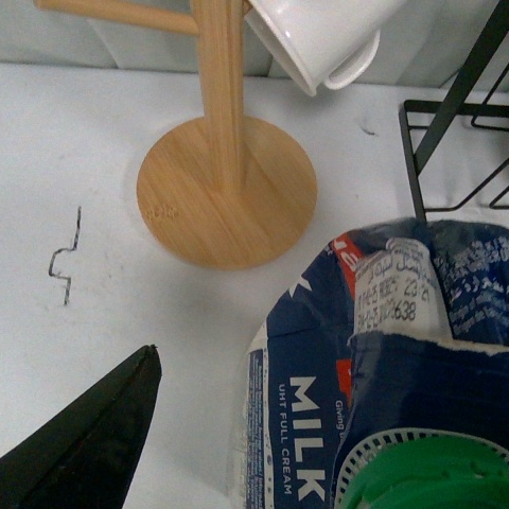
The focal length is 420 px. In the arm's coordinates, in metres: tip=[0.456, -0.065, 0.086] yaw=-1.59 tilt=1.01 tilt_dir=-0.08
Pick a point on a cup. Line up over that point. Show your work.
Cup: at (322, 41)
Spot straight below the gripper: (323, 349)
Error right in the image ≈ 0.007 m
Error up in the image ≈ 0.144 m
Image right, in the arm's axes = (cos(yaw), sin(yaw)) = (cos(-1.59), sin(-1.59)) = (-0.019, -1.000)
Image up, in the arm's axes = (-sin(yaw), cos(yaw)) = (1.000, -0.019)
Move = error right · image right + error up · image up = 0.007 · (-0.019, -1.000) + 0.144 · (1.000, -0.019) = (0.144, -0.010) m
Target = tip + move = (0.456, -0.065) + (0.144, -0.010) = (0.600, -0.075) m
Distance to move = √(0.144² + (-0.010)²) = 0.144 m
Lined up already (within 0.02 m)? 0.144 ≥ 0.02, so no
